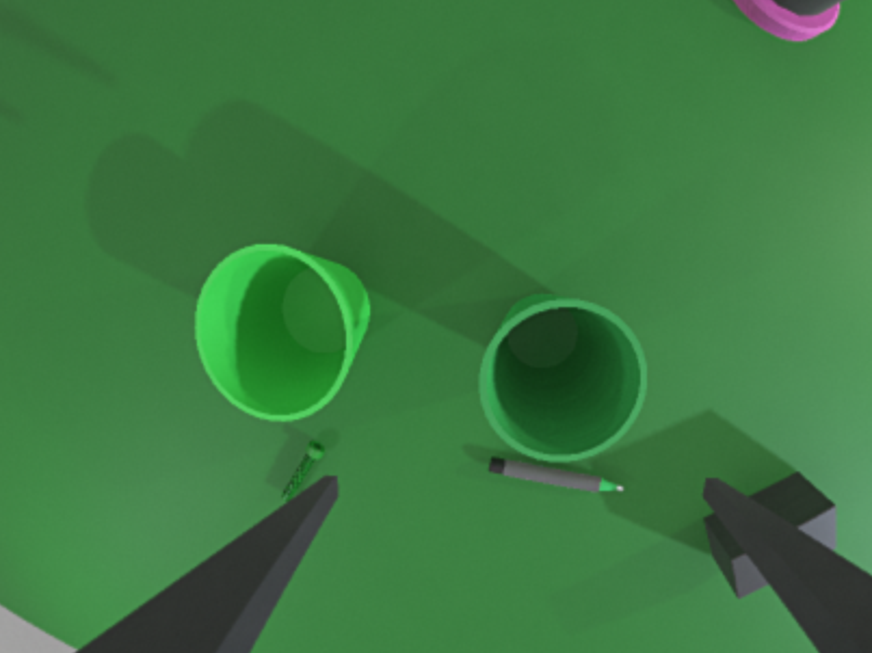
Q1. To get the tool pointing straight at the box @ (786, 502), which way do I go and by how much?
Options: 7.9 inches right, 3.9 inches down | 7.9 inches left, 3.9 inches down | 7.9 inches right, 3.9 inches up | 7.9 inches left, 3.9 inches up
A1. 7.9 inches right, 3.9 inches down

Q2. To have my jaws aim straight at the cup @ (280, 329), which way in my camera view: up or down?
Options: down | up
A2. up

Q3. For alignment with the pen, what lateral step should the arm take?
Options: 1.1 inches left | 1.1 inches right
A3. 1.1 inches right

Q4. Is the target, pixel (754, 628), left or right of where the fingers are?
Options: left | right
A4. right

Q5. Estimate the left/right move needed to align the gripper with pixel (760, 31).
Options: 6.7 inches left | 6.7 inches right
A5. 6.7 inches right

